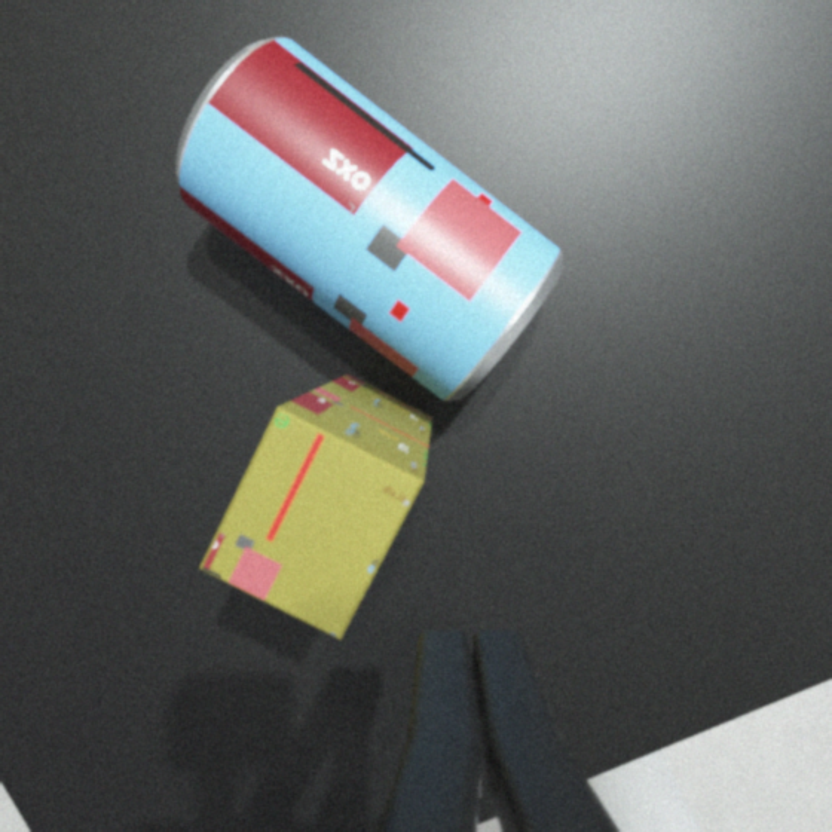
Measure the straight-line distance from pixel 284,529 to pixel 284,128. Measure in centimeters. About 12.0cm.
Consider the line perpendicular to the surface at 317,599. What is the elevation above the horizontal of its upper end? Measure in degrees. About 90 deg.
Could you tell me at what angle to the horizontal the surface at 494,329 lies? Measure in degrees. About 6 deg.
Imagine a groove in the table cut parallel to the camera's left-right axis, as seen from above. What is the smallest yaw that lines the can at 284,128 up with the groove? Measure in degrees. About 37 deg.
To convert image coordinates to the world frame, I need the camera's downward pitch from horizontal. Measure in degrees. About 82 deg.
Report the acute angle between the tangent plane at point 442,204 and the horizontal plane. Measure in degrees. About 32 deg.
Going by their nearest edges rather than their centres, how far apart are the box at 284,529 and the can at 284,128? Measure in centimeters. About 1.2cm.
